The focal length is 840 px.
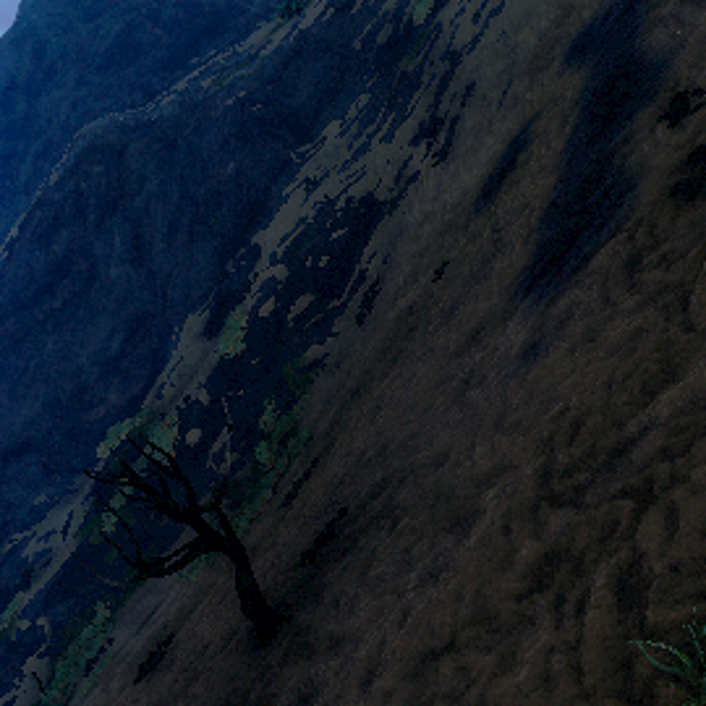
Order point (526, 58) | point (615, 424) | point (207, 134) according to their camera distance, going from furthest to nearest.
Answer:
point (207, 134)
point (526, 58)
point (615, 424)

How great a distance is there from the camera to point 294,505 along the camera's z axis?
1006 centimetres

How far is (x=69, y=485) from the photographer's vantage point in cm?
2348

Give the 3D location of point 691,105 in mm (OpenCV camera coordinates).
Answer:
(2733, -1979, 6536)

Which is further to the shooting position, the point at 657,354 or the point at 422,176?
the point at 422,176

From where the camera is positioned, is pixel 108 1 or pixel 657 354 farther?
pixel 108 1

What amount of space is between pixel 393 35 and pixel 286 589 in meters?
14.4

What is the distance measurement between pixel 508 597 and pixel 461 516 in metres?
1.31

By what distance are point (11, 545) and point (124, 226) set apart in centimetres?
965

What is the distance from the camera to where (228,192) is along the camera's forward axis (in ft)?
72.7

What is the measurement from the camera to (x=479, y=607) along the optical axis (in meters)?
3.91

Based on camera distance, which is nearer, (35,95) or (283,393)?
(283,393)

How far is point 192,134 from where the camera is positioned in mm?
24725

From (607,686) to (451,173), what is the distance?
10936mm

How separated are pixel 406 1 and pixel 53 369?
50.0ft

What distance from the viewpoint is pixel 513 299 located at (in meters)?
7.49

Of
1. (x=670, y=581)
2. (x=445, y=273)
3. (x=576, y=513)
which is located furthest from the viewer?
(x=445, y=273)

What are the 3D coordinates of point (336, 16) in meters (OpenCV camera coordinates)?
(-0.35, -8.55, 21.54)

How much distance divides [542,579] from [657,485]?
27.4 inches

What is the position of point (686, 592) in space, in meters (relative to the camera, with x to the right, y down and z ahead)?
(1.12, 0.80, 2.71)

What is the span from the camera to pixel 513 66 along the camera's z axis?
12422 mm

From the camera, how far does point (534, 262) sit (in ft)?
25.2

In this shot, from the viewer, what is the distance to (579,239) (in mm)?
7003
